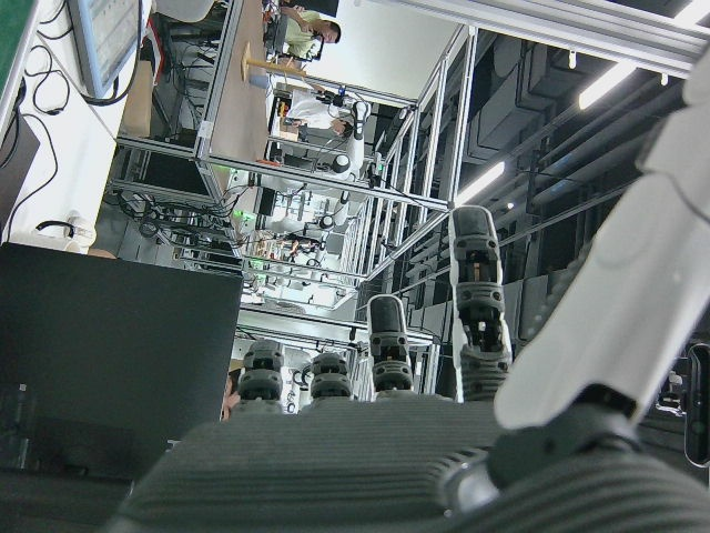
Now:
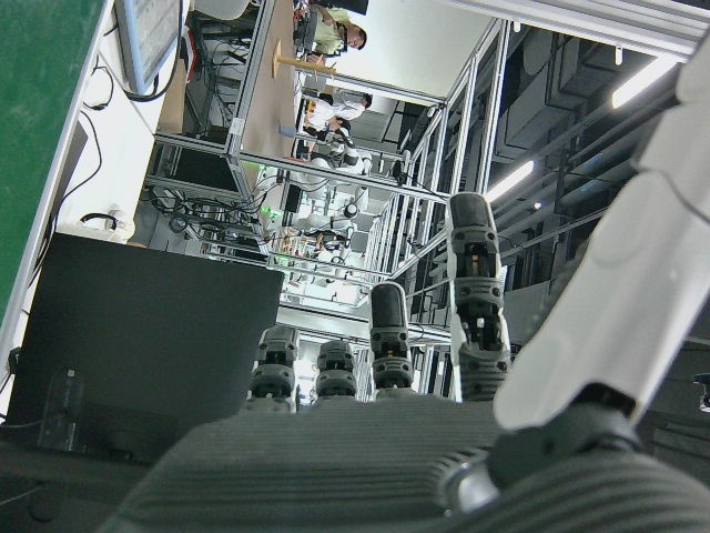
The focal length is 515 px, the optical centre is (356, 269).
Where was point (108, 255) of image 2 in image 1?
[64, 266]
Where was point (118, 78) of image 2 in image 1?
[74, 81]
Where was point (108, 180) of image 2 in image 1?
[65, 186]
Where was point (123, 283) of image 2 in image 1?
[76, 293]
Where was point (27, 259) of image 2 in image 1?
out of view
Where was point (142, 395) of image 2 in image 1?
[98, 409]
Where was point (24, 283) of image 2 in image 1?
out of view
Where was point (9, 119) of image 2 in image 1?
out of view
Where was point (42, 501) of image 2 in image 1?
out of view
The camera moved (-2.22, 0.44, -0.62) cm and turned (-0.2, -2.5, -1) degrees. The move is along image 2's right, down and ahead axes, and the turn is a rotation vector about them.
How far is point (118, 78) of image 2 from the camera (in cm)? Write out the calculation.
Match in image 1: (74, 81)
Lens distortion: small
Without the rotation = (74, 81) rotated by (0.2, 2.5, 1) degrees = (105, 79)
Disparity in x = 105 - 118 = -13 px
Pixels from centre = 105 - 356 = -251 px
Depth = (focal length · move right - pixels from centre · move ahead) / disparity = (515 · (-2.22) - (-251) · (-0.62)) / (-13) = (-1143.3 - 155.62) / (-13) = -1298.92 / (-13) = 99.9 cm
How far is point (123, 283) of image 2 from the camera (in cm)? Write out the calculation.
Match in image 1: (76, 293)
Lens distortion: small
Without the rotation = (76, 293) rotated by (0.2, 2.5, 1) degrees = (104, 286)
Disparity in x = 104 - 123 = -19 px
Pixels from centre = 104 - 356 = -252 px
Depth = (focal length · move right - pixels from centre · move ahead) / disparity = (515 · (-2.22) - (-252) · (-0.62)) / (-19) = (-1143.3 - 156.24) / (-19) = -1299.54 / (-19) = 68.4 cm
